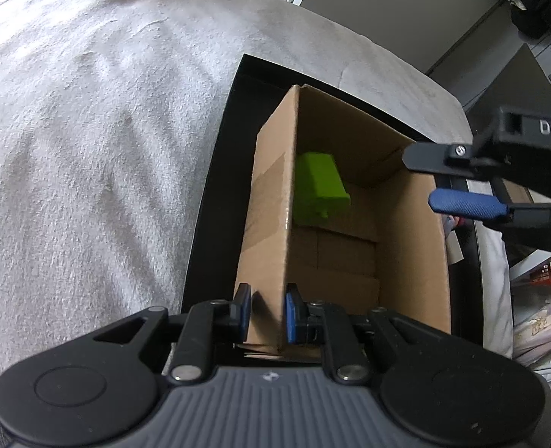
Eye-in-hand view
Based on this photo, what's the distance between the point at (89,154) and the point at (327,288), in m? 0.250 meters
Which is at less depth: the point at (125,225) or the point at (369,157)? The point at (125,225)
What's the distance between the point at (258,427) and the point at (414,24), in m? 1.800 meters
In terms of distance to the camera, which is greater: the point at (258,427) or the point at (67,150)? The point at (67,150)
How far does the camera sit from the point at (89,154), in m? 0.220 meters
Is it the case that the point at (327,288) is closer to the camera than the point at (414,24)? Yes
